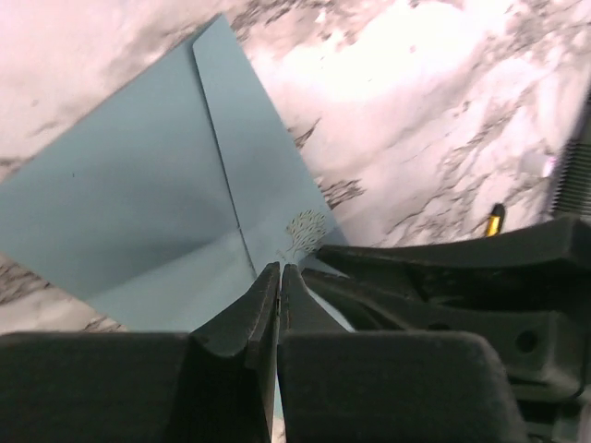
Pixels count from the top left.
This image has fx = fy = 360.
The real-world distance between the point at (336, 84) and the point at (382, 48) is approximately 3.4 centimetres.
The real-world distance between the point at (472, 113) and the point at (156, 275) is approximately 23.4 centimetres.
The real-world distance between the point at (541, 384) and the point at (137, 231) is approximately 15.0 centimetres.
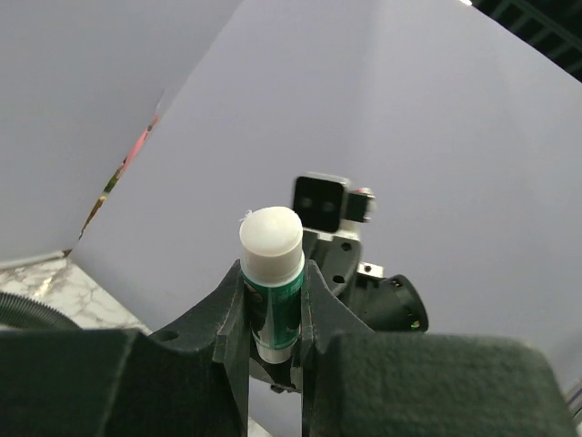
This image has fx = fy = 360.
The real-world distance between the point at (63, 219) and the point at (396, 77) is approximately 77.3 centimetres.
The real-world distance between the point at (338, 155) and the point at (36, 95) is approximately 52.6 centimetres.
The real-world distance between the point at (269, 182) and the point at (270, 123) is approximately 12.6 centimetres.
